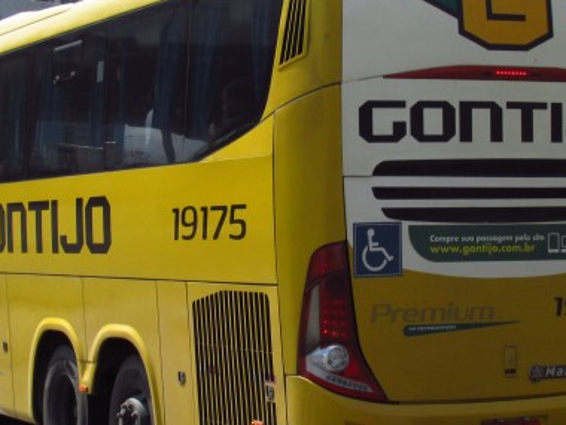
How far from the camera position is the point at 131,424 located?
8.76 metres

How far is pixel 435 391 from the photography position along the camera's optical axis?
7.04 m

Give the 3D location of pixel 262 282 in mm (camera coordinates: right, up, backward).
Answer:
(-110, -381, -7137)

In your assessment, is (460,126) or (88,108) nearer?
(460,126)

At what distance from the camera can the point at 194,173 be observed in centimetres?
787

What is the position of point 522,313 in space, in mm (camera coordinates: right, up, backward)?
(1312, -557, -7251)

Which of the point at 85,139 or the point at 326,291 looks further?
the point at 85,139

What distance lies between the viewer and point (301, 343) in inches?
272

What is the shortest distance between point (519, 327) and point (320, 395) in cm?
122

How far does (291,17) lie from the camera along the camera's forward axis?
718 centimetres

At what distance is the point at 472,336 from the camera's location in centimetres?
713

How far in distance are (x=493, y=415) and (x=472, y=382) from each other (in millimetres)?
207

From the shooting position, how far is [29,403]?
10.3 metres

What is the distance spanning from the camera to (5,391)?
10772 mm

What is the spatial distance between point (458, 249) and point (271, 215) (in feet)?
3.36

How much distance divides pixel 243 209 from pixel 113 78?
2122mm

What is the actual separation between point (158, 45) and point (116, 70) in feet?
1.97

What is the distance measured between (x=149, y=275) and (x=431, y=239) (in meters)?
2.10

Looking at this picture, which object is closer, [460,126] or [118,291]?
[460,126]

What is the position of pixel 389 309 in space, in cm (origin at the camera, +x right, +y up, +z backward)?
(56, -51, -696)

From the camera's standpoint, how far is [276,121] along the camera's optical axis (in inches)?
282
